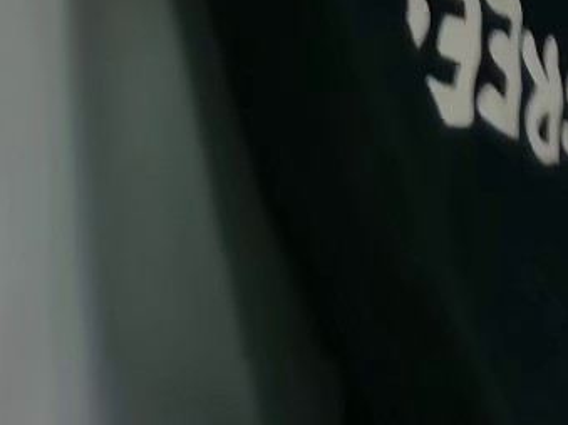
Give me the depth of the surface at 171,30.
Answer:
About 22.2 cm
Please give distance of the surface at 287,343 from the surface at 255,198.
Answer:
About 3.6 cm
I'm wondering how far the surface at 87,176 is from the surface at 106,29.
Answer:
About 3.1 cm
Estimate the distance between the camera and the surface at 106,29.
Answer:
About 20.6 cm
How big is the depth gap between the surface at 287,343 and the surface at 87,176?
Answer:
About 4.4 cm
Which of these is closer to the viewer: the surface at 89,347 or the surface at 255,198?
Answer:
The surface at 89,347
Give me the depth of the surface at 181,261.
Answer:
About 21.6 cm
